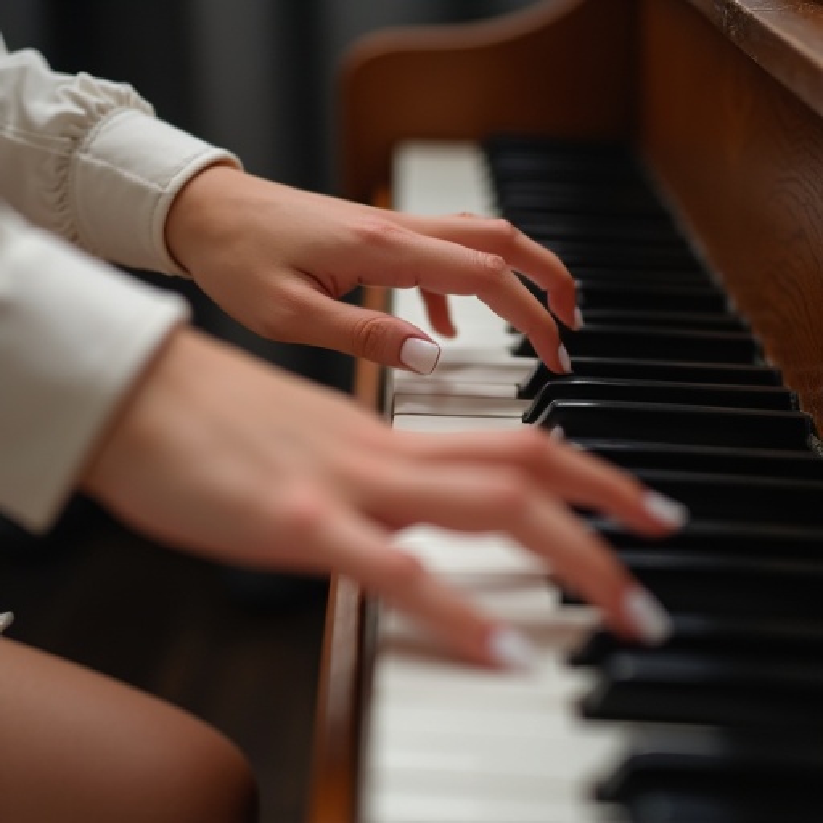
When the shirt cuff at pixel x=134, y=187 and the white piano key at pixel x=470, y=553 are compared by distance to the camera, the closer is the white piano key.
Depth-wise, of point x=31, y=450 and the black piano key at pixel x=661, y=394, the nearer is point x=31, y=450.
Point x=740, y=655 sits 0.535 m from the camera.
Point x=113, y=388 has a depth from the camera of 0.515 m.
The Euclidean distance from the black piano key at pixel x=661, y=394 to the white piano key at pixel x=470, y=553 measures 0.134 m.
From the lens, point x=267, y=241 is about 0.709 m away.
